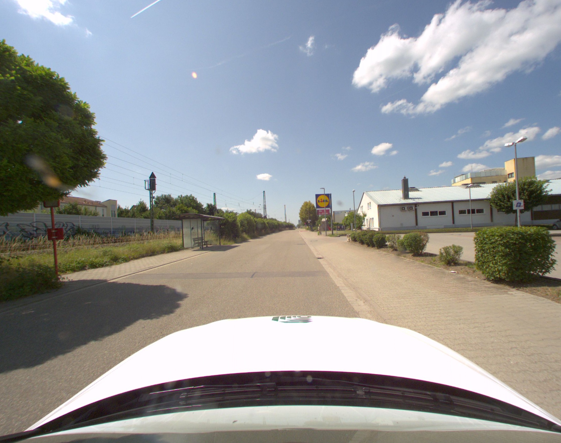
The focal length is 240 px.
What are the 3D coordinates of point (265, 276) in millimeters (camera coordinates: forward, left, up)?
(7786, 472, -1756)

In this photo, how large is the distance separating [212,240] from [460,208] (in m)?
33.9

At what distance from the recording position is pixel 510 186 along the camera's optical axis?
29.6 metres

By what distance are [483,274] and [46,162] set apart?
10.2m

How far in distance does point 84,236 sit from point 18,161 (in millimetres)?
31835

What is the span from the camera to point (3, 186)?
17.4 feet

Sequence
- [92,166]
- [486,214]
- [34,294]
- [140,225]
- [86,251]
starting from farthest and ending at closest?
[140,225]
[486,214]
[86,251]
[92,166]
[34,294]

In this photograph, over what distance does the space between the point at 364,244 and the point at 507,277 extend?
387 inches

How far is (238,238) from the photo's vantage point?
89.7 ft

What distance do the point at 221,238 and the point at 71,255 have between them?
14181 millimetres

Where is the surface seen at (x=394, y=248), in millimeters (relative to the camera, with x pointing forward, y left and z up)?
(10814, -5212, -1233)

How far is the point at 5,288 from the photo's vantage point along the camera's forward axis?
5.64 meters

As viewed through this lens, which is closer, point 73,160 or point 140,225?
point 73,160

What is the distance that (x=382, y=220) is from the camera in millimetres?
35353

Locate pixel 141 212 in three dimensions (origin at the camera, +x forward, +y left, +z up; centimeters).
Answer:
(7668, 4314, 253)

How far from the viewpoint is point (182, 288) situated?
6.59m

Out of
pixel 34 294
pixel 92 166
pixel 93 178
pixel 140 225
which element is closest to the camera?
pixel 34 294

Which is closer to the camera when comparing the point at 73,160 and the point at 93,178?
the point at 73,160

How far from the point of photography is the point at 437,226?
111 ft

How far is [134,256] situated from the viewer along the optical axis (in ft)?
42.0

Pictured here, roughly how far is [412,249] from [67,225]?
118 feet

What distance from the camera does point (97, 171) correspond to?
7031 mm

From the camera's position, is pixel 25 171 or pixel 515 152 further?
pixel 515 152
